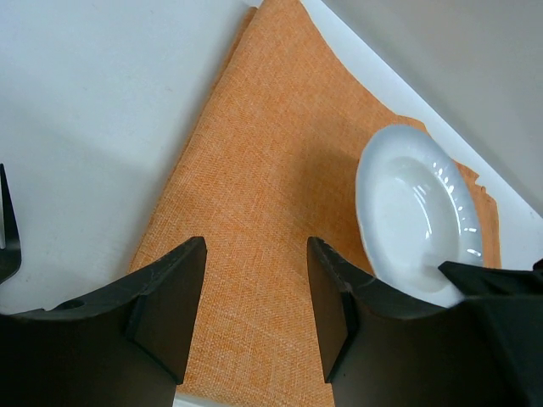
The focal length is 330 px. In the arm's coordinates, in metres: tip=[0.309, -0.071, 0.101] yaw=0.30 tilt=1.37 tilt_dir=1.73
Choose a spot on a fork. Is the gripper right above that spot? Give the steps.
Fork: at (10, 254)
Going straight down, the gripper lands at: (186, 282)
Gap right in the image ≈ -0.096 m
Gap up in the image ≈ 0.002 m
Image right, in the arm's axes = (cos(yaw), sin(yaw)) = (cos(0.30), sin(0.30)) = (0.955, 0.296)
Image up, in the arm's axes = (-sin(yaw), cos(yaw)) = (-0.296, 0.955)
Move = gap right × image right + gap up × image up = -0.096 × (0.955, 0.296) + 0.002 × (-0.296, 0.955) = (-0.092, -0.027) m
Goal = tip + move = (0.309, -0.071) + (-0.092, -0.027) = (0.217, -0.098) m
Distance to move = √((-0.092)² + (-0.027)²) = 0.096 m
Lined up (within 0.02 m)? 0.096 ≥ 0.02, so no
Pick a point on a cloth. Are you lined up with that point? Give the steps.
Cloth: at (260, 181)
Going straight down, the gripper lands at: (186, 282)
Gap right in the image ≈ 0.051 m
Gap up in the image ≈ 0.086 m
Image right, in the arm's axes = (cos(yaw), sin(yaw)) = (cos(0.30), sin(0.30)) = (0.955, 0.296)
Image up, in the arm's axes = (-sin(yaw), cos(yaw)) = (-0.296, 0.955)
Move = gap right × image right + gap up × image up = 0.051 × (0.955, 0.296) + 0.086 × (-0.296, 0.955) = (0.023, 0.097) m
Goal = tip + move = (0.309, -0.071) + (0.023, 0.097) = (0.332, 0.026) m
Distance to move = √(0.023² + 0.097²) = 0.100 m
Lined up (within 0.02 m)? 0.100 ≥ 0.02, so no
